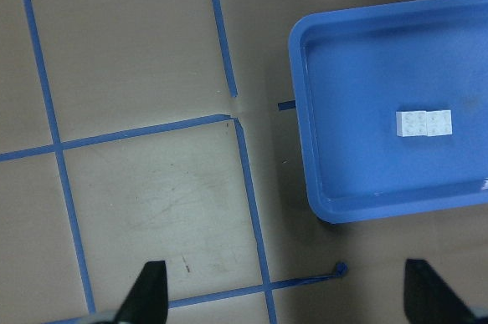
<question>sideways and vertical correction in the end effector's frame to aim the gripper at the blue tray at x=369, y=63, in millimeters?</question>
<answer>right: 132 millimeters, up: 99 millimeters</answer>
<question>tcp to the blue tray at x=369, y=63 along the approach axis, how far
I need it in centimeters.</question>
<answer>36.5 centimeters</answer>
